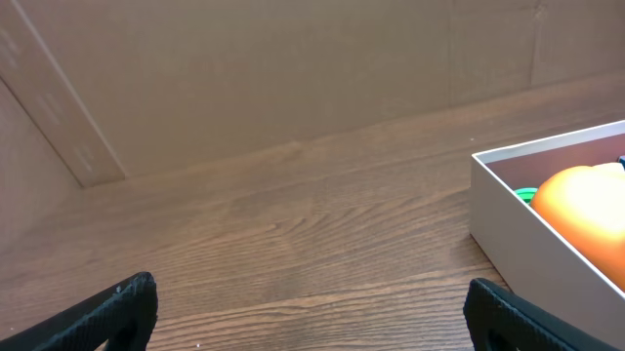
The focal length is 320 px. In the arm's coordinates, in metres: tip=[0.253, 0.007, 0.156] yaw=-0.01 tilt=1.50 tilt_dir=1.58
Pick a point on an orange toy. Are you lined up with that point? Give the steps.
Orange toy: pixel (578, 201)
Where the gripper would land, going straight down: below the image
Error right in the image ≈ 0.166 m
Error up in the image ≈ 0.109 m
Image right, in the arm's axes = (cos(yaw), sin(yaw)) = (cos(-0.01), sin(-0.01)) = (1.000, -0.010)
Image up, in the arm's axes = (-sin(yaw), cos(yaw)) = (0.010, 1.000)
Move = error right × image right + error up × image up = 0.166 × (1.000, -0.010) + 0.109 × (0.010, 1.000) = (0.167, 0.107) m
Target = tip + move = (0.253, 0.007) + (0.167, 0.107) = (0.420, 0.114) m
Length of the move = √(0.167² + 0.107²) = 0.198 m
Lined up (within 0.02 m)? 0.198 ≥ 0.02, so no
